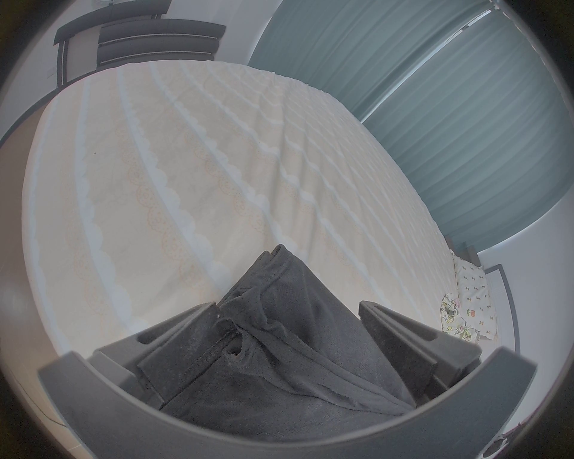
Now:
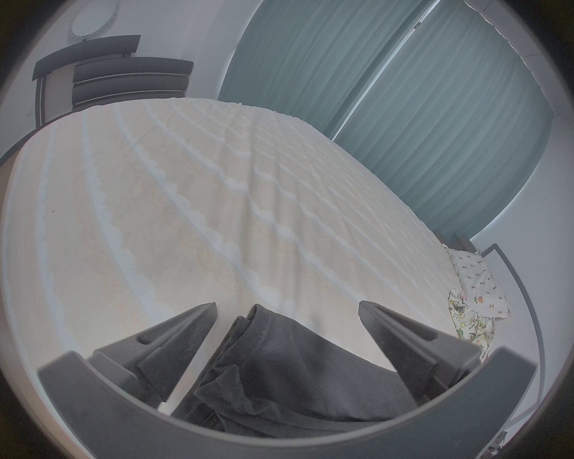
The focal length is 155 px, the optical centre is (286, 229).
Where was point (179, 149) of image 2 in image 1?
[217, 111]
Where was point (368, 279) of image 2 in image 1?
[371, 254]
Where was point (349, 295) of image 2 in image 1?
[352, 263]
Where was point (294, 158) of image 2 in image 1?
[321, 133]
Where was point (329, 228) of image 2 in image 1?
[344, 203]
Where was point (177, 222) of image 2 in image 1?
[217, 173]
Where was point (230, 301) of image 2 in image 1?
[258, 240]
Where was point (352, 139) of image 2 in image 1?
[380, 127]
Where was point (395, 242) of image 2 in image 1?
[403, 232]
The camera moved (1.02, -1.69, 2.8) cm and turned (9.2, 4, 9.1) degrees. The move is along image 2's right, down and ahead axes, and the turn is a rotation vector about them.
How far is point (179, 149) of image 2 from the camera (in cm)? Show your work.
In image 1: (217, 111)
Lens distortion: too large to triangulate
Estimated depth ~ 19.9 cm
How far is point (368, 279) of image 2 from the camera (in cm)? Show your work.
In image 1: (371, 254)
Lens distortion: too large to triangulate
Estimated depth ~ 21.8 cm
